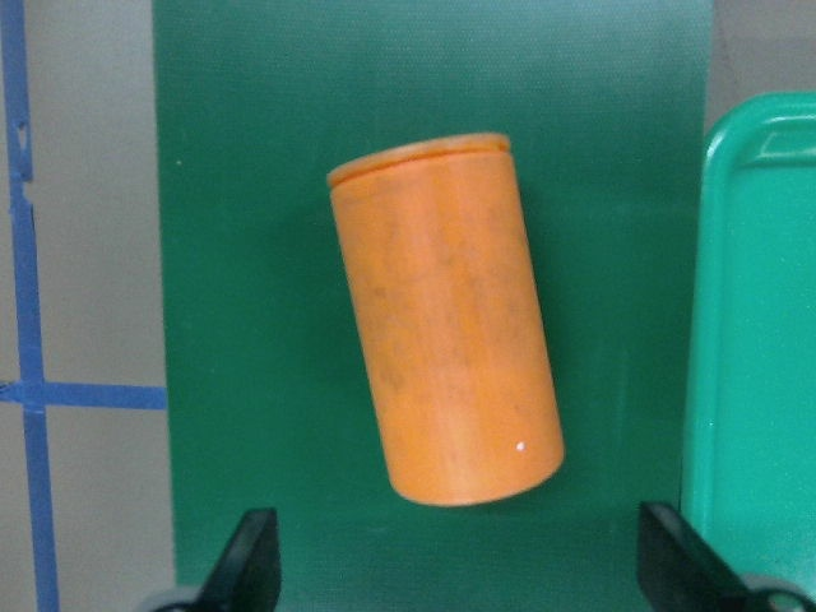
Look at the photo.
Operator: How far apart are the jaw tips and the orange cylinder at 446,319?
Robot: 2.4 in
